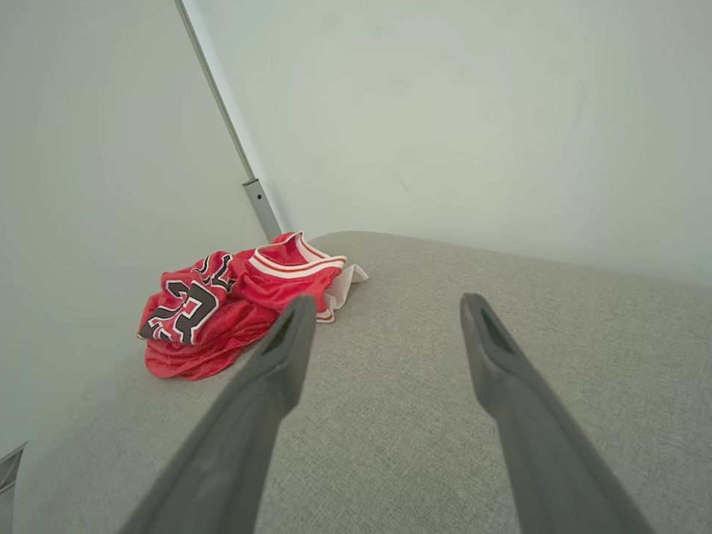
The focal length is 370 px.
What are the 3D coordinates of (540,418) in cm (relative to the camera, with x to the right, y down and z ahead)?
(3.7, 3.0, 6.9)

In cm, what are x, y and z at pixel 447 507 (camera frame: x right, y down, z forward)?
(4.5, 12.0, 17.5)

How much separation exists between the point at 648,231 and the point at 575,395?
0.995 feet

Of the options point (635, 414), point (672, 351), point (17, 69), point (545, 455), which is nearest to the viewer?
point (545, 455)

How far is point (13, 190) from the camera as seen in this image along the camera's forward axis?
2.358ft

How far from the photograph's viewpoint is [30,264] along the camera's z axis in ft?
2.480

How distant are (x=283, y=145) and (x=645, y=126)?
724mm

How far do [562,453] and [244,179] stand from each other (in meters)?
1.010

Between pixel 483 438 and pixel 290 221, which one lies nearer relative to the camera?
pixel 483 438

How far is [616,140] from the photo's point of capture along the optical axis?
0.367 meters

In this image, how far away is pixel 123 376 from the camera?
39.9 centimetres

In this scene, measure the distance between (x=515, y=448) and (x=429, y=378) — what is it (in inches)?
7.24

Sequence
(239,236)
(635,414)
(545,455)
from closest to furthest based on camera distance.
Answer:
(545,455) < (635,414) < (239,236)

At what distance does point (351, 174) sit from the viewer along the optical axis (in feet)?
2.449

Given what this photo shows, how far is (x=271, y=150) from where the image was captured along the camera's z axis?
0.931 meters

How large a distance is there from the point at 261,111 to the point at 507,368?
0.919 meters

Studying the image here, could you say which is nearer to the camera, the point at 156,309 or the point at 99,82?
the point at 156,309

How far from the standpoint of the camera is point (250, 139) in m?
0.976

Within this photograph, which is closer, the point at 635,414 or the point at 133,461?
the point at 635,414

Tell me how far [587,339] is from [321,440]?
19.1 cm

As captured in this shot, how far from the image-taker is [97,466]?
29.8 cm

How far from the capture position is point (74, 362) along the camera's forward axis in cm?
83.6

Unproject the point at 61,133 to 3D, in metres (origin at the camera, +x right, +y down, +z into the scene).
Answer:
(-0.569, -0.259, 0.743)
